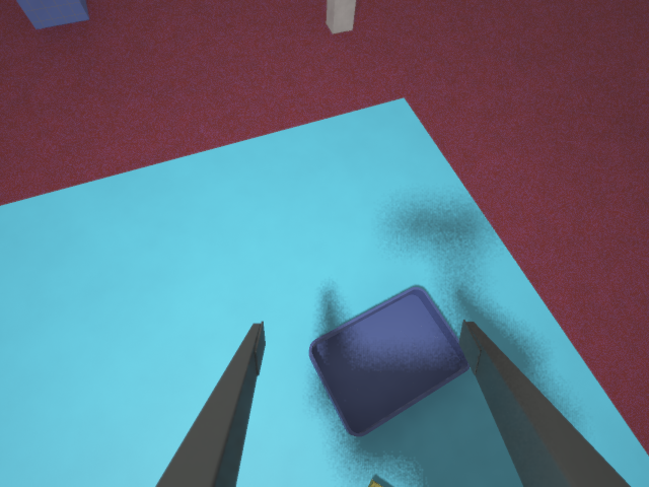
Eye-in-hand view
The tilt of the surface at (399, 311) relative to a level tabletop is 0 deg.
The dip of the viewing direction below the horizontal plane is 63 deg.
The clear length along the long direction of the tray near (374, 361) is 11.2 cm.
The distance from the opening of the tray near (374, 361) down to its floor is 1.5 cm.
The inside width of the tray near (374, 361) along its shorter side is 7.6 cm.
